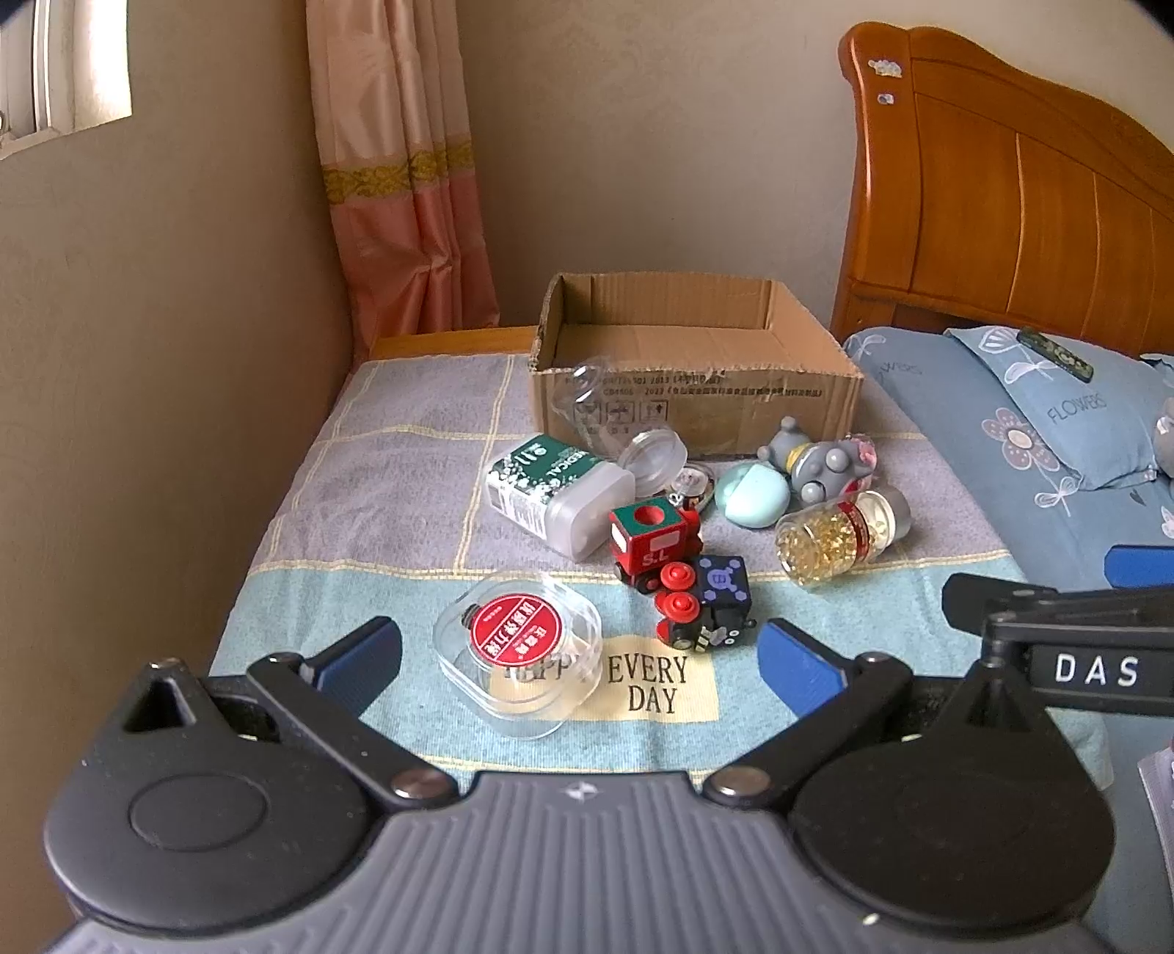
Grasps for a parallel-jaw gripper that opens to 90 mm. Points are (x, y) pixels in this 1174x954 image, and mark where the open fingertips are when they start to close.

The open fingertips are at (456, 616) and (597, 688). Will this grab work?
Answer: Yes

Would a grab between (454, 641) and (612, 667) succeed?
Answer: Yes

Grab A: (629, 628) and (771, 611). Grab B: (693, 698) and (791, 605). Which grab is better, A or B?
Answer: A

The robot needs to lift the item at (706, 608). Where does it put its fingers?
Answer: [[638, 616], [760, 605]]

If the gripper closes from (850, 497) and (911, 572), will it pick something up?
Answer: No

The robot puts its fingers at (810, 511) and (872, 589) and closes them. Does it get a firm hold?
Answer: Yes

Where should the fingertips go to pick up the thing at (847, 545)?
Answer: [[775, 514], [881, 583]]

